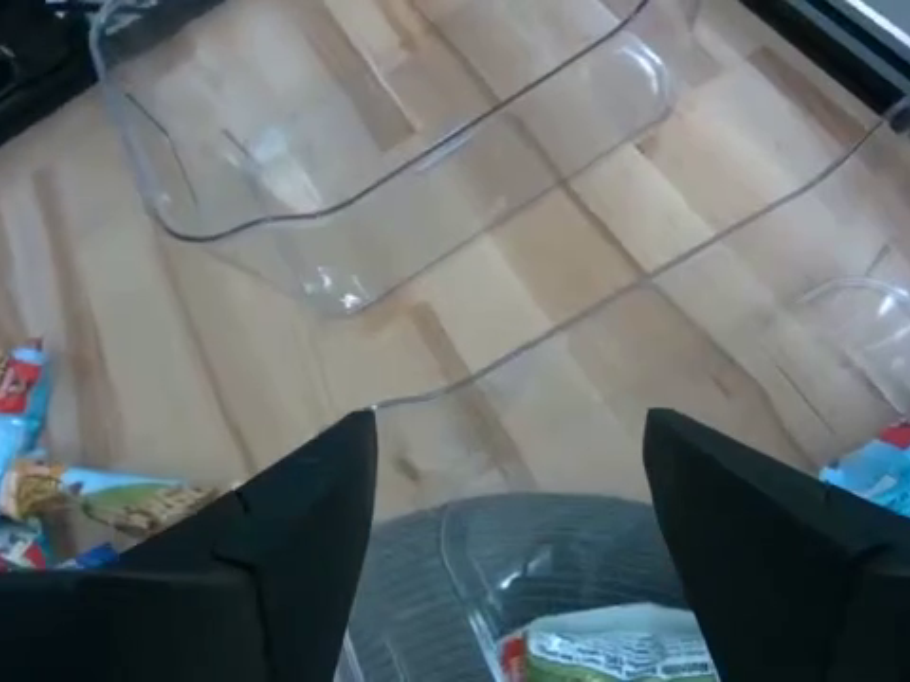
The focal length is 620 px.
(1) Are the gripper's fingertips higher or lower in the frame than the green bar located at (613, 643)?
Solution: higher
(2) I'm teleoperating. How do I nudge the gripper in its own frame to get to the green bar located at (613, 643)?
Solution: right 4.2cm, down 12.3cm, forward 7.1cm
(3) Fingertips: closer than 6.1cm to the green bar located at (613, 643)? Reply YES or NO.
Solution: NO
